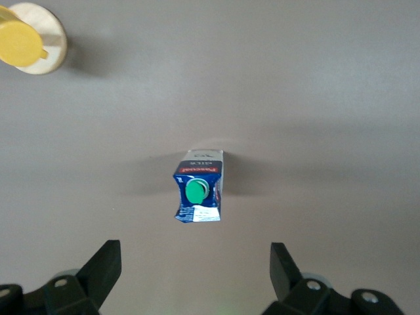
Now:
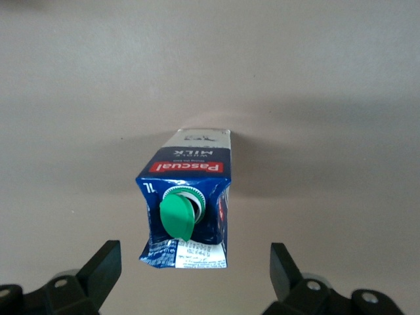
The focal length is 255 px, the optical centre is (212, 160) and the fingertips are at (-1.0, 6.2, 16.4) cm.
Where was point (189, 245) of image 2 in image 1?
[200, 209]
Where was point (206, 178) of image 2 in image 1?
[209, 174]
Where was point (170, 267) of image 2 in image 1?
[190, 222]
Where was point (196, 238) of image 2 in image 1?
[204, 205]
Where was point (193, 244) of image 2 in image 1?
[202, 209]
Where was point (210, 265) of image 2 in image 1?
[211, 219]
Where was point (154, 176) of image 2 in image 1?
[182, 174]
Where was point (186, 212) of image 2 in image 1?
[200, 190]
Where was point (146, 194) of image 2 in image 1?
[178, 183]
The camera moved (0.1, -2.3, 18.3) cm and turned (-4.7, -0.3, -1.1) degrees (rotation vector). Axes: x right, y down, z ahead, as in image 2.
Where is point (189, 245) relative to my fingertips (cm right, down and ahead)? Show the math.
Same point in image 1: (200, 209)
Lens distortion: small
Corrected for the turn = (200, 209) rotated by (4.7, 0.3, 1.1) degrees = (201, 187)
Parallax in y = 187 - 245 = -58 px
Pixels from centre = 187 - 160 = 27 px
Depth = (focal length * move down - pixels from centre * move ahead) / parallax = (255 * (-2.3) - 27 * 18.3) / (-58) = (-586.5 - 494.1) / (-58) = -1080.6 / (-58) = 18.6 cm
Right of the camera = (x - centre x) * depth / focal length = (189 - 212) * 18.6 / 255 = -1.7 cm
Down from the camera = (y - centre y) * depth / focal length = (245 - 160) * 18.6 / 255 = 6.2 cm
From the fingertips = (right, down, depth) - fingertips = (-1.7, 6.2, 18.6) - (-1.0, 6.2, 16.4) = (-0.7, 0.0, 2.2) cm
Between the fingers? no
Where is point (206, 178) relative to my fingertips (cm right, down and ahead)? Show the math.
Same point in image 1: (209, 174)
Lens distortion: small
Corrected for the turn = (209, 174) rotated by (4.7, 0.3, 1.1) degrees = (210, 153)
Parallax in y = 153 - 178 = -25 px
Pixels from centre = 153 - 160 = -7 px
Depth = (focal length * move down - pixels from centre * move ahead) / parallax = (255 * (-2.3) - (-7) * 18.3) / (-25) = (-586.5 - (-128.1)) / (-25) = -458.4 / (-25) = 18.3 cm
Right of the camera = (x - centre x) * depth / focal length = (206 - 212) * 18.3 / 255 = -0.4 cm
Down from the camera = (y - centre y) * depth / focal length = (178 - 160) * 18.3 / 255 = 1.3 cm
From the fingertips = (right, down, depth) - fingertips = (-0.4, 1.3, 18.3) - (-1.0, 6.2, 16.4) = (0.6, -4.9, 1.9) cm
Between the fingers? no
